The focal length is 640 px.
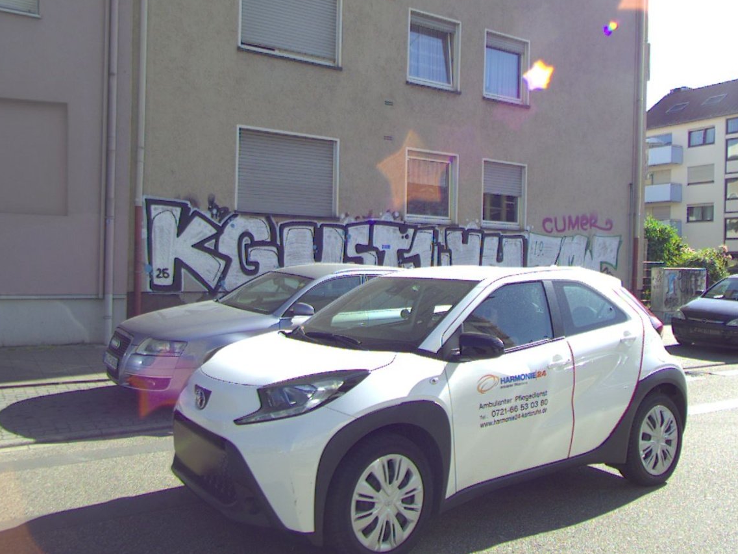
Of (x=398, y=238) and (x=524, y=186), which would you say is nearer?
(x=398, y=238)

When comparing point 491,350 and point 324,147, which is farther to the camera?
point 324,147

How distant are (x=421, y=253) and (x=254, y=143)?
166 inches

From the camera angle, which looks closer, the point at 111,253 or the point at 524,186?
the point at 111,253

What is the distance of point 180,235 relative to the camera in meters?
10.4

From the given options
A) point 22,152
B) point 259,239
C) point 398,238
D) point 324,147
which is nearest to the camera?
point 22,152

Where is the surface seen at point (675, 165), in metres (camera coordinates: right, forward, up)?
(23.50, 51.13, 8.26)

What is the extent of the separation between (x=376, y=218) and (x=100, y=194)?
5.27m

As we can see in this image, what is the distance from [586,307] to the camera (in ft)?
14.3

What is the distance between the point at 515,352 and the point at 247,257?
7.84 metres

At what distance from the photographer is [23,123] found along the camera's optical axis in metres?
9.12

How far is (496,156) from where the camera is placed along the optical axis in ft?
47.7

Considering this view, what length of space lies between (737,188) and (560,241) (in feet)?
136

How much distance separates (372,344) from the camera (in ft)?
12.8

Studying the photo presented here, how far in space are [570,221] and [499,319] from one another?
1278 cm

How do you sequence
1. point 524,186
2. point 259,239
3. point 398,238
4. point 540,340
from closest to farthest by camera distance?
point 540,340, point 259,239, point 398,238, point 524,186

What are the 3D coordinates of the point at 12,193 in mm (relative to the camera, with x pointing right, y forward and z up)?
(-5325, 9121, 1198)

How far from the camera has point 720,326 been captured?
12232 mm

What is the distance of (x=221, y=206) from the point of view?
10811 millimetres

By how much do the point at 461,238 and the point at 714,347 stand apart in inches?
203

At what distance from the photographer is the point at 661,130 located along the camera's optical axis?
52568 mm

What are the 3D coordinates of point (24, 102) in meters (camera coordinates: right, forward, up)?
(-5.05, 8.96, 2.45)

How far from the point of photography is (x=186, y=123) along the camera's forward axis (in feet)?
34.2
